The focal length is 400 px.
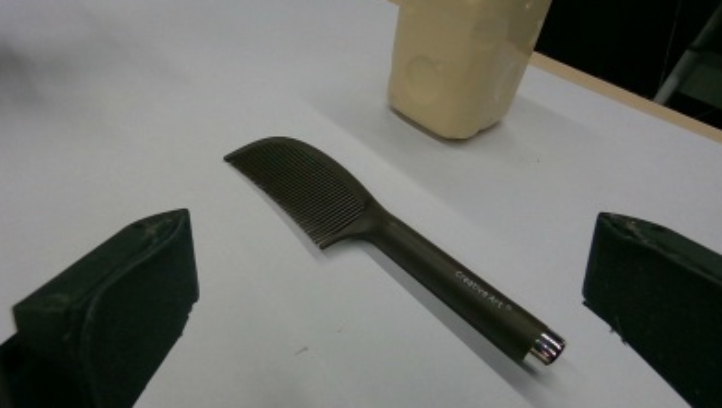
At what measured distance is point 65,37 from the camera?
0.38 m

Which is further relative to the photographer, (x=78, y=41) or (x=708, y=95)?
(x=708, y=95)

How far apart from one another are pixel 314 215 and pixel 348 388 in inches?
3.74

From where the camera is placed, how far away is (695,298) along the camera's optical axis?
0.07 metres

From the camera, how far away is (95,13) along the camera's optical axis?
422 millimetres

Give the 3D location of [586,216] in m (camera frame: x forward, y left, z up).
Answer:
(0.257, -0.144, -0.008)

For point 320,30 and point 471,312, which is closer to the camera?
point 471,312

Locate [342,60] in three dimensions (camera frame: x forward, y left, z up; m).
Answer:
(0.395, 0.018, 0.143)

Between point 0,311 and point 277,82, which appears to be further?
point 277,82

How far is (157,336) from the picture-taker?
6.9 cm

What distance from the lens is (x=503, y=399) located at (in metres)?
0.17

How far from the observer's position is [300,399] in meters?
0.16

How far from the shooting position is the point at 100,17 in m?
0.42

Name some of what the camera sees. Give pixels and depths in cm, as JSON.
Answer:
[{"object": "upright cream square cup", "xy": [469, 52], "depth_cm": 25.0}, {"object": "black comb", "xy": [383, 235], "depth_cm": 21.4}]

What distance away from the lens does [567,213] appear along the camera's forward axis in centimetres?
25.8

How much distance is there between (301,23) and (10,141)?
0.31 meters

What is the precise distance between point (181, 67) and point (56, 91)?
0.319ft

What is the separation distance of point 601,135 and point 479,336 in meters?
0.24
